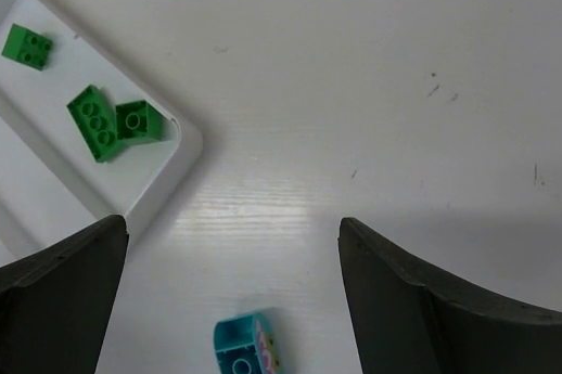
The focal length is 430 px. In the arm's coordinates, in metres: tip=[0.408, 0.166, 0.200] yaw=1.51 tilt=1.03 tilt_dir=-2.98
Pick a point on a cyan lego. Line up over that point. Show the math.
Cyan lego: pixel (250, 362)
Spot straight below the gripper: (323, 226)
Offset right in the picture ≈ -0.044 m
Offset up in the picture ≈ -0.091 m
Picture right, in the arm's axes = (cos(yaw), sin(yaw)) = (cos(1.51), sin(1.51)) = (0.061, 0.998)
Picture up, in the arm's axes = (-sin(yaw), cos(yaw)) = (-0.998, 0.061)
Move = offset right · picture right + offset up · picture up = -0.044 · (0.061, 0.998) + (-0.091) · (-0.998, 0.061) = (0.088, -0.049) m
Target = tip + move = (0.408, 0.166) + (0.088, -0.049) = (0.496, 0.117) m
Length of the move = √(0.088² + (-0.049)²) = 0.101 m
Lined up already (within 0.02 m)? 0.101 ≥ 0.02, so no
